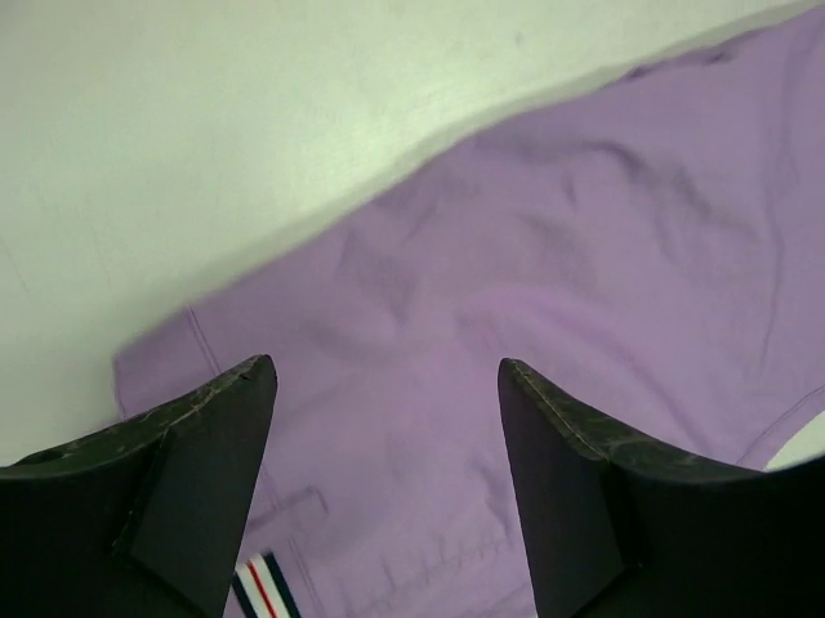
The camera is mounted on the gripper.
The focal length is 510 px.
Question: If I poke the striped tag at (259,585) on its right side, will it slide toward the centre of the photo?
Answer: no

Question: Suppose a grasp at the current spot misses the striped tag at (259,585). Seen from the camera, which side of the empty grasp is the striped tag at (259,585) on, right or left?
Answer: left

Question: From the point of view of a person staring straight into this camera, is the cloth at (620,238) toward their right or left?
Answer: left

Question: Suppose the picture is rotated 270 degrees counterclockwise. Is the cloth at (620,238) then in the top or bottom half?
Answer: bottom

